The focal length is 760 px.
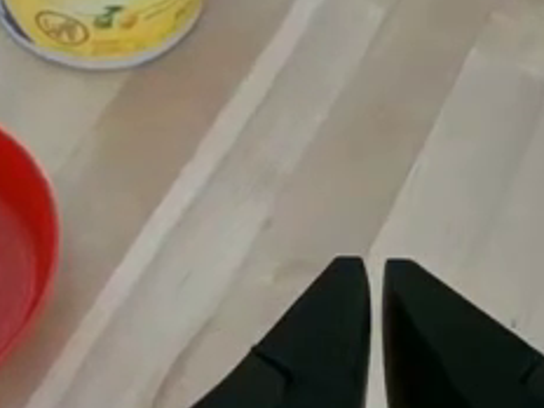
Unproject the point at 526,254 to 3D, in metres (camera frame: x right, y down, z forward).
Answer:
(0.122, 0.024, 0.360)

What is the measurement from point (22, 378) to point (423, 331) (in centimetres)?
26.6

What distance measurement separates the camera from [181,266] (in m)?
0.338

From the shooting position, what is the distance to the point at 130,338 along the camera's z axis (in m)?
0.324

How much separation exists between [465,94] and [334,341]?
13.09 inches

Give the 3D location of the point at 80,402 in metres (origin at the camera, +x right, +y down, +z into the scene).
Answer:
(-0.076, 0.079, 0.313)

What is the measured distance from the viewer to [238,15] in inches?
15.34

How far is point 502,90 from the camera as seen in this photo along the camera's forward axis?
393mm

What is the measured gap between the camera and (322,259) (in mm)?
347

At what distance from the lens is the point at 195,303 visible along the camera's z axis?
13.10 inches

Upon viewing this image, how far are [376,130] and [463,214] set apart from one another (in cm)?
5.9

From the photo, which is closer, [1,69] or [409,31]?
[1,69]

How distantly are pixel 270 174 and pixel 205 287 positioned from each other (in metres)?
0.062

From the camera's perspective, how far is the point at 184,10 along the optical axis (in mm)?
355

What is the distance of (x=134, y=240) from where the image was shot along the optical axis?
13.39 inches

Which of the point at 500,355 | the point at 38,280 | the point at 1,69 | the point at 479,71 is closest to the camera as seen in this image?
the point at 500,355

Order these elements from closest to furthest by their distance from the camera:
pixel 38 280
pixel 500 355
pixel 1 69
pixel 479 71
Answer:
pixel 500 355
pixel 38 280
pixel 1 69
pixel 479 71

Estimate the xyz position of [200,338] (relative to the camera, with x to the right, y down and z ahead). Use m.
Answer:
(-0.030, 0.057, 0.328)

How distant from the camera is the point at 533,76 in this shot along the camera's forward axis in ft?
1.308

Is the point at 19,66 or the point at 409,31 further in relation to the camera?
the point at 409,31

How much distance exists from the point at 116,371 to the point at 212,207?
0.083m

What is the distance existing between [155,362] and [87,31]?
14.5cm

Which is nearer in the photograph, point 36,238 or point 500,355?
point 500,355
